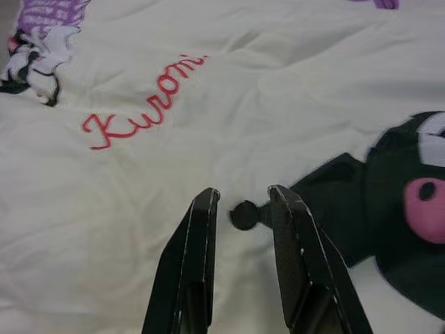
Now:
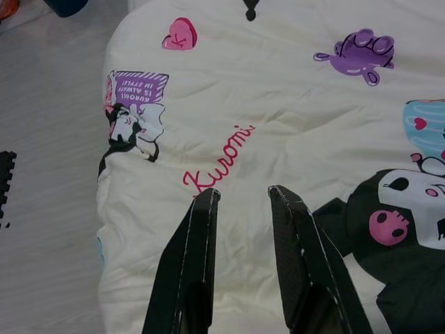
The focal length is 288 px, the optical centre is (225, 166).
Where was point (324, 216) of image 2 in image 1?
[325, 183]
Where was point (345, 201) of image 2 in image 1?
[362, 159]
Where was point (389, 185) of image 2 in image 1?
[438, 134]
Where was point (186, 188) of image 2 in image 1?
[87, 136]
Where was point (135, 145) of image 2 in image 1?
[29, 84]
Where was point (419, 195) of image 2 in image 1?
out of view
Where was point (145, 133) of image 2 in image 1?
[42, 61]
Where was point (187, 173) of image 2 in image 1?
[93, 117]
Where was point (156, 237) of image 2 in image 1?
[18, 220]
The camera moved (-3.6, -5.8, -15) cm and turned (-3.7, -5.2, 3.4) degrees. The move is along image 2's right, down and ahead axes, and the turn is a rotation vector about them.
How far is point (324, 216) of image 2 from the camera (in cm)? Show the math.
Match in image 1: (325, 183)
Lens distortion: small
Without the rotation = (325, 183) rotated by (3.7, 5.2, -3.4) degrees = (356, 158)
Parallax in y = 158 - 216 = -58 px
Pixels from centre = 158 - 166 = -8 px
Depth = (focal length * move down - pixels from centre * move ahead) / parallax = (288 * (-5.8) - (-8) * (-15)) / (-58) = (-1670.4 - 120) / (-58) = -1790.4 / (-58) = 30.9 cm
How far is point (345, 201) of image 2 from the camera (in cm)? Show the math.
Match in image 1: (362, 159)
Lens distortion: small
Without the rotation = (362, 159) rotated by (3.7, 5.2, -3.4) degrees = (395, 130)
Parallax in y = 130 - 201 = -71 px
Pixels from centre = 130 - 166 = -36 px
Depth = (focal length * move down - pixels from centre * move ahead) / parallax = (288 * (-5.8) - (-36) * (-15)) / (-71) = (-1670.4 - 540) / (-71) = -2210.4 / (-71) = 31.1 cm
